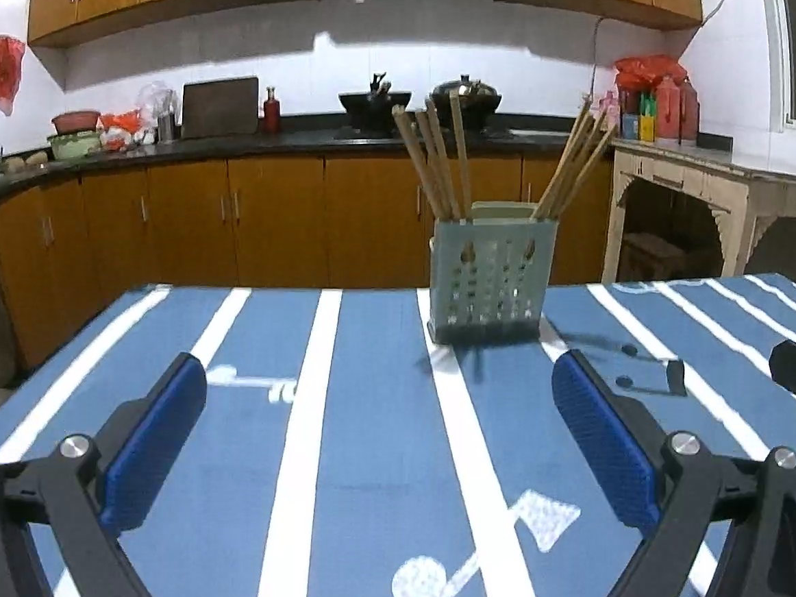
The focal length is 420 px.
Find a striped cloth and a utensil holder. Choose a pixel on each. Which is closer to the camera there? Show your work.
Striped cloth: pixel (376, 503), depth ≈ 25.0 cm
Utensil holder: pixel (490, 262), depth ≈ 42.4 cm
Compare the depths: 25.0 < 42.4
Closer: striped cloth
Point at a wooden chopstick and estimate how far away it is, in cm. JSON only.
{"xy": [403, 120], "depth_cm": 34.9}
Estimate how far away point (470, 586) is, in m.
0.181
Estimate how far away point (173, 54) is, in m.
1.918
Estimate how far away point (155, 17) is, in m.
1.751
